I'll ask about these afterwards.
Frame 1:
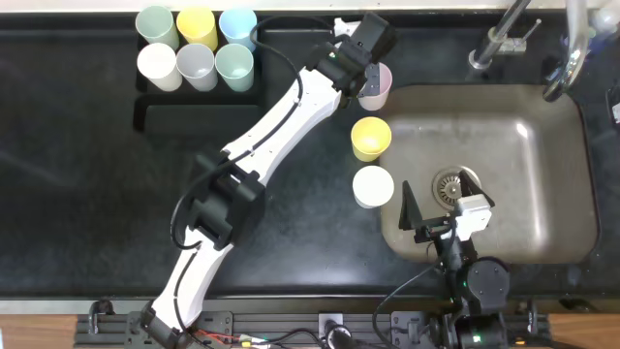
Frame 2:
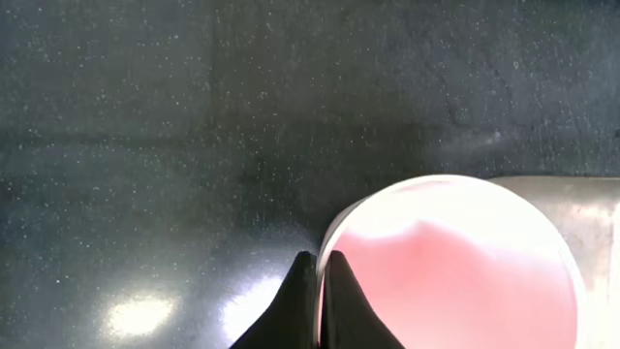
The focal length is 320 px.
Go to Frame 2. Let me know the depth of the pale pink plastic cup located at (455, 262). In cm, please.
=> 13.1 cm
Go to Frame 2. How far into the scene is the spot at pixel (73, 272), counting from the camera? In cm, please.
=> 14.5 cm
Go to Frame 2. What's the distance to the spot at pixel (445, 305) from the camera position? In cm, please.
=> 12.8 cm
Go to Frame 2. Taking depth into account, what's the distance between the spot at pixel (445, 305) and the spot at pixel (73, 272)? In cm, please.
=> 16.7 cm
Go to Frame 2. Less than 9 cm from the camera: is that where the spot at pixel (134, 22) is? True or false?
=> false
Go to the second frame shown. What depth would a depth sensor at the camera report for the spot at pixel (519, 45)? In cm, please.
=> 20.8 cm
